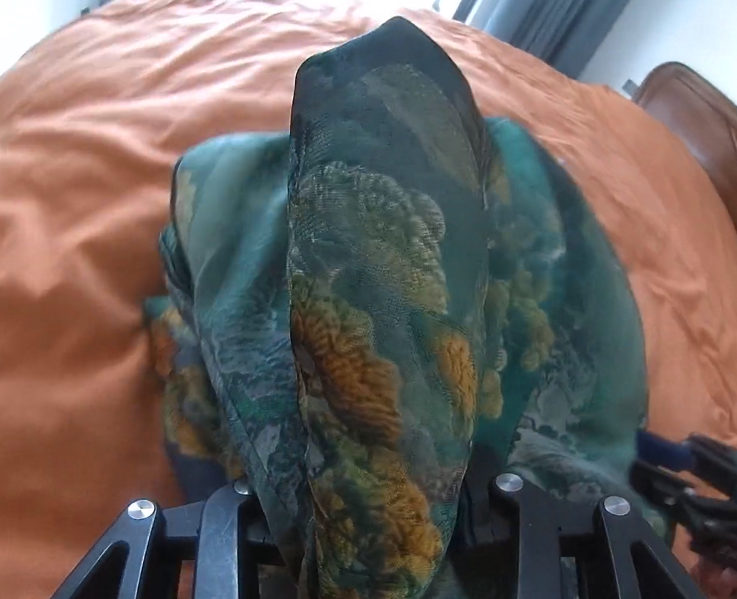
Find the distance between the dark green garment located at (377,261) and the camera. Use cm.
6.9 cm
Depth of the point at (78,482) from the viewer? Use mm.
90 mm
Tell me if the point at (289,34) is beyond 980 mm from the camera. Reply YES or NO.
NO
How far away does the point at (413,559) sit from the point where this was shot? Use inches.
2.3 in
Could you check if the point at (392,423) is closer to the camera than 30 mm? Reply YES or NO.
NO
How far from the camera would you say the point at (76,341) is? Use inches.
4.5 in
